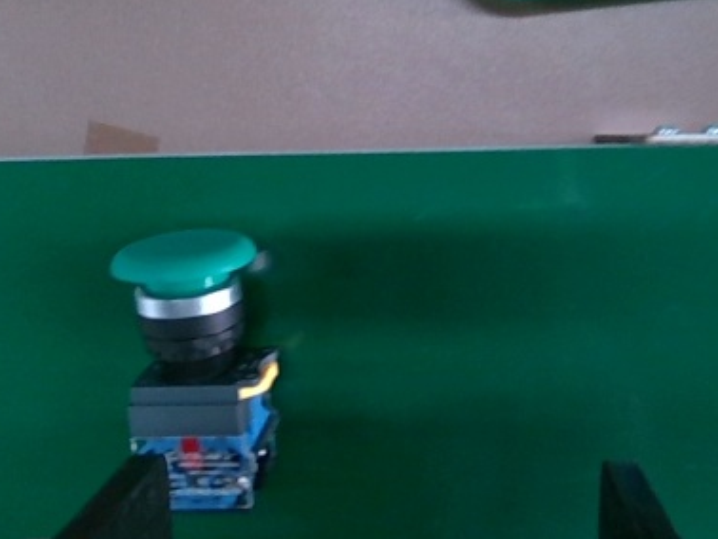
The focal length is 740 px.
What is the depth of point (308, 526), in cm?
23.3
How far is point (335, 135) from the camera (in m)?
0.290
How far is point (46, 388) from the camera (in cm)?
23.0
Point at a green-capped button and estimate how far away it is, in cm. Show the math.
Pixel: (179, 264)
Edges: (111, 263), (249, 263)
Size in pixels = 249 − 111 = 138 px
Physical size ≈ 3.8 cm
Distance = focal length × physical size ÷ size in pixels = 740 × 3.8 ÷ 138 = 20.4 cm
